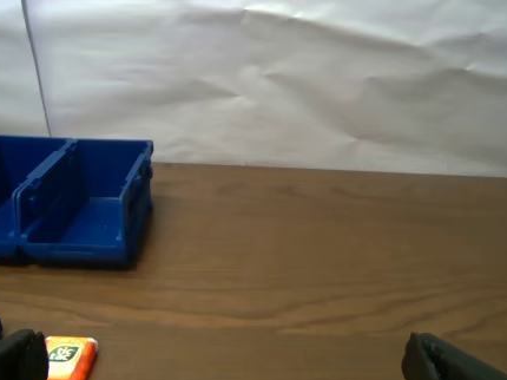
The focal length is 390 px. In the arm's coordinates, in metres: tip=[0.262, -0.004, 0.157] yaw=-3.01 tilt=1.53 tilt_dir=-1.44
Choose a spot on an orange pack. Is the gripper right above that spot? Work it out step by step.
Orange pack: pixel (72, 352)
Spot straight below the gripper: below the picture
Offset right in the picture ≈ -0.109 m
Offset up in the picture ≈ 0.113 m
Picture right, in the arm's axes = (cos(yaw), sin(yaw)) = (cos(-3.01), sin(-3.01)) = (-0.991, -0.131)
Picture up, in the arm's axes = (-sin(yaw), cos(yaw)) = (0.131, -0.991)
Move = offset right · picture right + offset up · picture up = -0.109 · (-0.991, -0.131) + 0.113 · (0.131, -0.991) = (0.123, -0.098) m
Goal = tip + move = (0.262, -0.004) + (0.123, -0.098) = (0.385, -0.102) m
Distance to move = √(0.123² + (-0.098)²) = 0.157 m
Lined up (within 0.02 m)? 0.157 ≥ 0.02, so no
